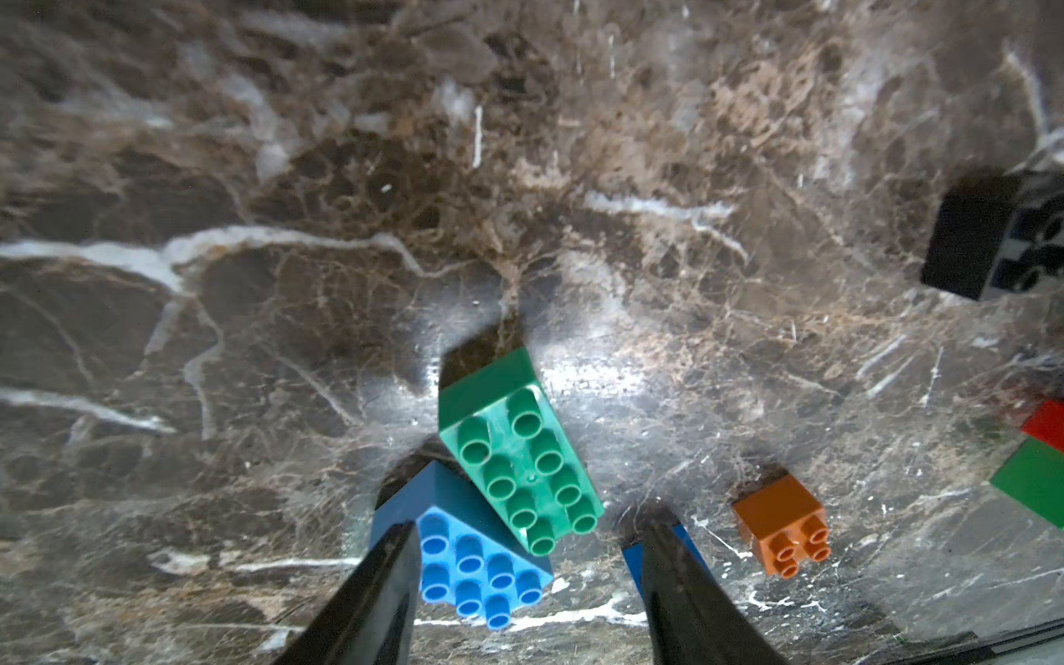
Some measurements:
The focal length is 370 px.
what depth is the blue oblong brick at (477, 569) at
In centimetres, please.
12.5
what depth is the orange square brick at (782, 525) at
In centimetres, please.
16.6
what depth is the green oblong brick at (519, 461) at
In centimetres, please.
11.2
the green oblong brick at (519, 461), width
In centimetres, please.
3.0
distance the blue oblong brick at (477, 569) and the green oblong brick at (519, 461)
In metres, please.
0.043
